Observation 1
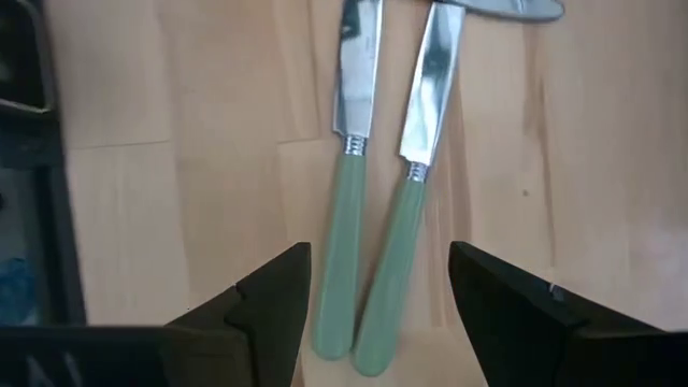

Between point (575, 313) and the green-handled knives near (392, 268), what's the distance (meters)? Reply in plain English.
The straight-line distance between point (575, 313) and the green-handled knives near (392, 268) is 0.101 m.
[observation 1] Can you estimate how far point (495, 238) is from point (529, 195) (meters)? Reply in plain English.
Straight-line distance, point (529, 195) to point (495, 238): 0.028 m.
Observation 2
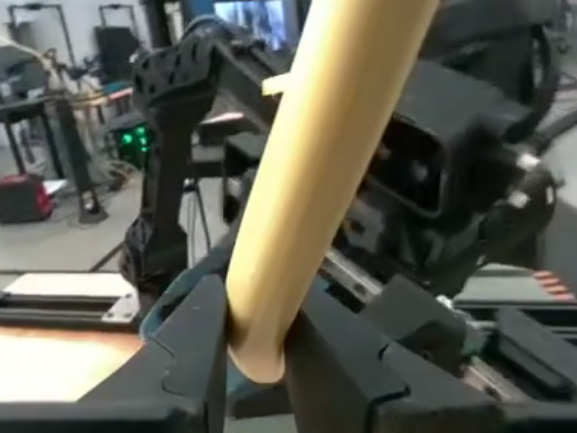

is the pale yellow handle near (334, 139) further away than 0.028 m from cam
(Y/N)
Y
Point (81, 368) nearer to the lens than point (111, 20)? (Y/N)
Y
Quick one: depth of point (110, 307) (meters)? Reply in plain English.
The camera is separated from point (110, 307) by 0.749 m.
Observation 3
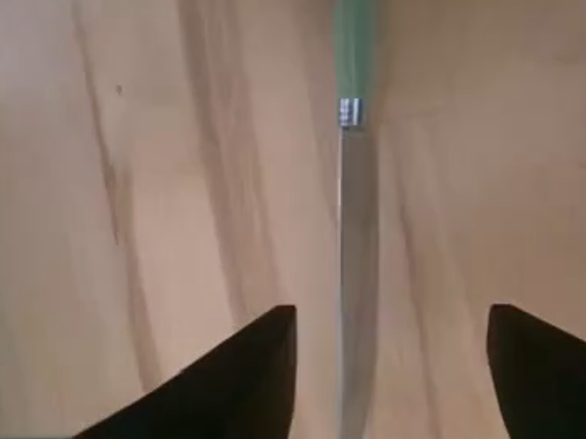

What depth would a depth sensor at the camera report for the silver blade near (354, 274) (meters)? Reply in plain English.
Looking through the camera, the silver blade near (354, 274) is about 0.189 m away.
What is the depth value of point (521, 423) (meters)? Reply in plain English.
Judging by eye, point (521, 423) is 0.085 m from the camera.
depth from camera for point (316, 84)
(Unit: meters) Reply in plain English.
The camera's distance to point (316, 84) comes out to 0.193 m.
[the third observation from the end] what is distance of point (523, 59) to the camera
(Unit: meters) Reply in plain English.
Looking through the camera, point (523, 59) is about 0.169 m away.
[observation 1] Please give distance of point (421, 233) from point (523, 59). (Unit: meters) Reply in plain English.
The distance from point (421, 233) to point (523, 59) is 0.100 m.
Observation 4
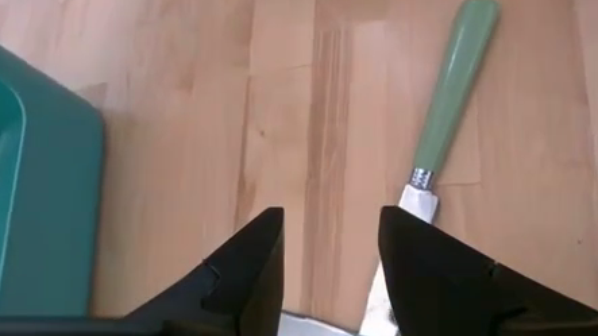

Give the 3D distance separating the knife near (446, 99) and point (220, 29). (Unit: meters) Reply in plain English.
Taking depth into account, the knife near (446, 99) and point (220, 29) are 0.174 m apart.
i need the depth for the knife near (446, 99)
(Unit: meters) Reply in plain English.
Looking through the camera, the knife near (446, 99) is about 0.229 m away.
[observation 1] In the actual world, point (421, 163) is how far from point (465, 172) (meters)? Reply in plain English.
Point (421, 163) and point (465, 172) are 0.023 m apart.
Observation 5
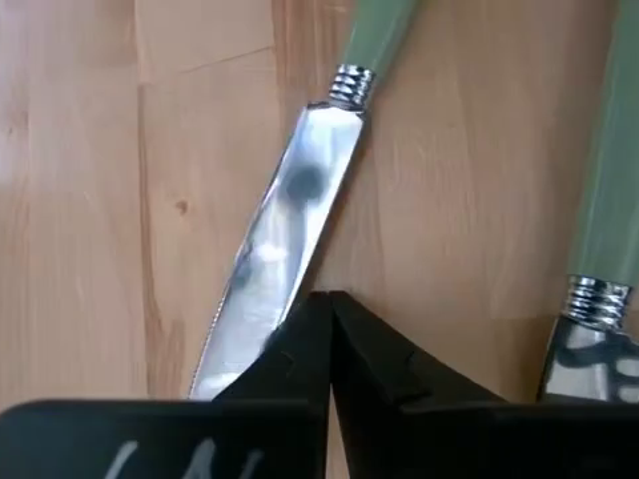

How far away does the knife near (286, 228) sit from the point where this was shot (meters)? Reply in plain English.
From where the picture was taken, the knife near (286, 228) is about 0.109 m away.
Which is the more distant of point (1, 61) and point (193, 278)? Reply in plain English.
Looking at point (1, 61) and point (193, 278), the one further back is point (1, 61).
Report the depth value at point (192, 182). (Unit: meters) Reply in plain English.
The camera is separated from point (192, 182) by 0.122 m.
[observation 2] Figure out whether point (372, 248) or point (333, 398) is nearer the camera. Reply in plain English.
Comparing how far point (333, 398) and point (372, 248) are from the camera, the nearer is point (333, 398).
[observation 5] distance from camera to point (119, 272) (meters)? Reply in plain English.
The z-distance from the camera to point (119, 272) is 0.127 m.
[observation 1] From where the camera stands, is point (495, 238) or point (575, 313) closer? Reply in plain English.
From the camera's viewpoint, the closer of point (495, 238) and point (575, 313) is point (575, 313).
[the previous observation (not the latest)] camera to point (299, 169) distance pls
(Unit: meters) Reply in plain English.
The camera's distance to point (299, 169) comes out to 0.261 m.
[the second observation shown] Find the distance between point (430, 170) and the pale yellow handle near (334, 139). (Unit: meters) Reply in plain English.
Going straight from point (430, 170) to the pale yellow handle near (334, 139) covers 0.143 m.
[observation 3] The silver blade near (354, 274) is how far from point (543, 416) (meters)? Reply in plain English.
Taking depth into account, point (543, 416) and the silver blade near (354, 274) are 0.113 m apart.
